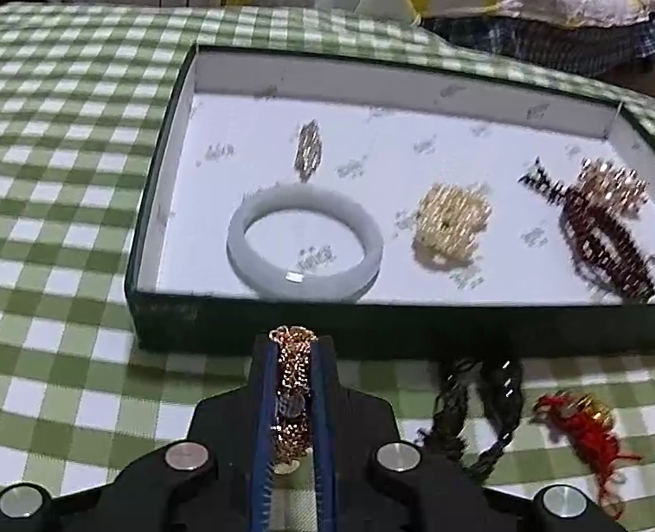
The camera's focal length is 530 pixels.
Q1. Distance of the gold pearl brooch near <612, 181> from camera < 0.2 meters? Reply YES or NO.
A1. NO

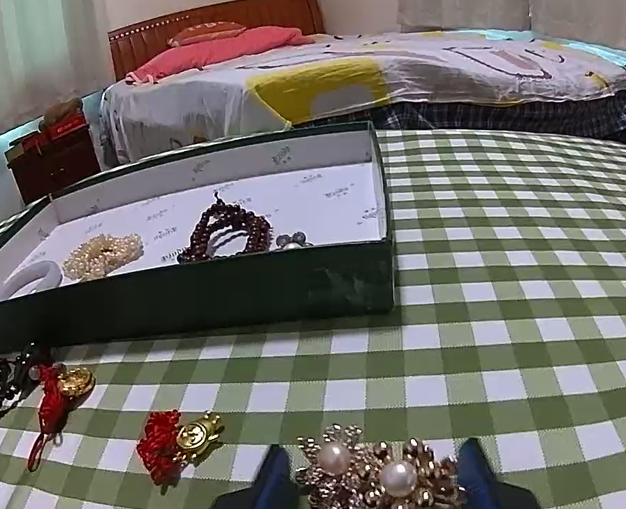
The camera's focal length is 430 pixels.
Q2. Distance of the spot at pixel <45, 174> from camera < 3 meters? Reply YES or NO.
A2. YES

